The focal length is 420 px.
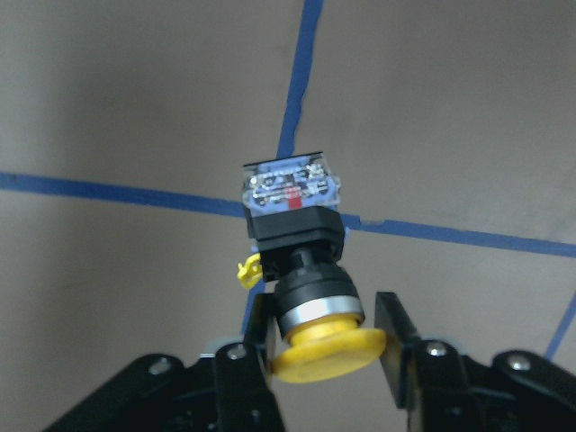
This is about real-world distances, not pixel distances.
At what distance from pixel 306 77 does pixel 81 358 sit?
21.7 cm

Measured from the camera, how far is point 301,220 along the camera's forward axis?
0.485 feet

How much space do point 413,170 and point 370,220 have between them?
0.130 ft

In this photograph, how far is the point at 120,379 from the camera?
0.101 meters

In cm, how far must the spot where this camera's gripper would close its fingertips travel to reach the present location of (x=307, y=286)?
3.0

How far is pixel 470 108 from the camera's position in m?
0.246

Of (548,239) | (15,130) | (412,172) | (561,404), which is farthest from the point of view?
(548,239)

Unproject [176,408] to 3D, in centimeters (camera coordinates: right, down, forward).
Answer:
(-2.8, 4.6, 10.1)

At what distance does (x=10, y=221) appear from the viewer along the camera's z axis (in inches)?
8.82

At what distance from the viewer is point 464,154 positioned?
0.841ft

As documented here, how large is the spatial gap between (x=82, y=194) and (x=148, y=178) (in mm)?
36

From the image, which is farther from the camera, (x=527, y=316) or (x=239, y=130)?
(x=527, y=316)

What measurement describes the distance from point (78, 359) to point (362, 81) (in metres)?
0.238

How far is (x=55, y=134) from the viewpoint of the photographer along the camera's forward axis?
213 mm

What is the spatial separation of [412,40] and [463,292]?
17.2cm

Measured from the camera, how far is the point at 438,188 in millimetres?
261

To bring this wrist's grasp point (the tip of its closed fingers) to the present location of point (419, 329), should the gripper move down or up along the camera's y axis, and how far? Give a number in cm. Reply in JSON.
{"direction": "down", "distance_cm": 4.4}

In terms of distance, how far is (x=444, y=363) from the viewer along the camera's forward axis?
0.105 meters

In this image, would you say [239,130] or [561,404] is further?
[239,130]

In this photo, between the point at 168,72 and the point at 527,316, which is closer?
the point at 168,72

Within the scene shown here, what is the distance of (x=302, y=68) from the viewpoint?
222mm

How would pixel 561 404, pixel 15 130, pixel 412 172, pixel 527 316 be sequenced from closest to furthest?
pixel 561 404 → pixel 15 130 → pixel 412 172 → pixel 527 316

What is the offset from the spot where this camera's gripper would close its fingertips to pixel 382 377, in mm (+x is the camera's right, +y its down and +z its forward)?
(53, 81, 151)

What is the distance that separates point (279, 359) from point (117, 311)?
162 millimetres

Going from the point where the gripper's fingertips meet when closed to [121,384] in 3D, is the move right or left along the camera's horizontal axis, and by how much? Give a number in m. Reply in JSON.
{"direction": "left", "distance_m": 0.052}

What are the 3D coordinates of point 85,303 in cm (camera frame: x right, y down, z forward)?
(-12.4, 5.3, 24.8)

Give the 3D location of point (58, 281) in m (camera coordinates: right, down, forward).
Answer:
(-0.136, 0.038, 0.240)
